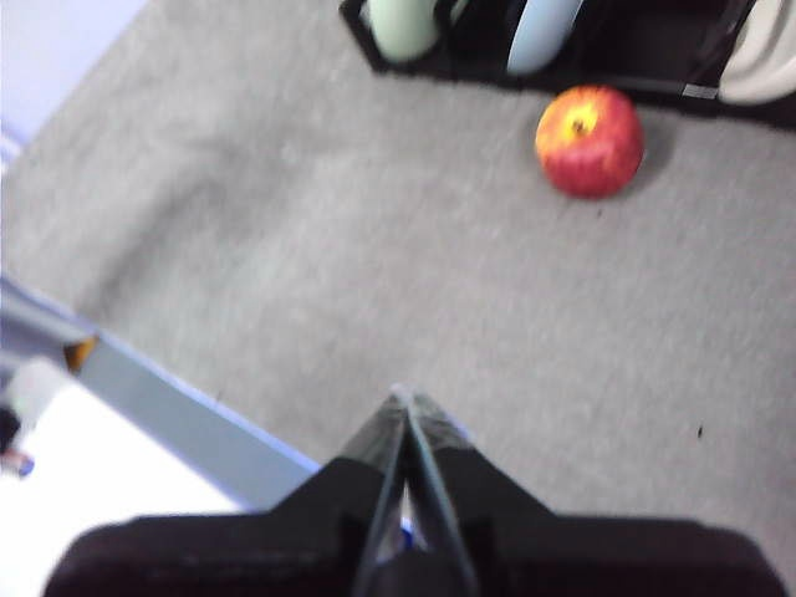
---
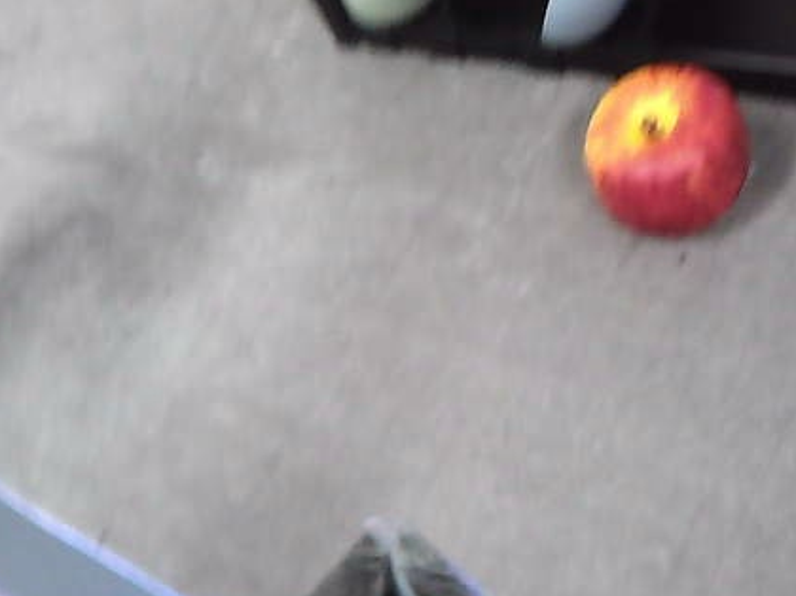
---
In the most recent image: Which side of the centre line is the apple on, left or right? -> right
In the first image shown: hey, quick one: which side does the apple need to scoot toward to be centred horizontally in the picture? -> left
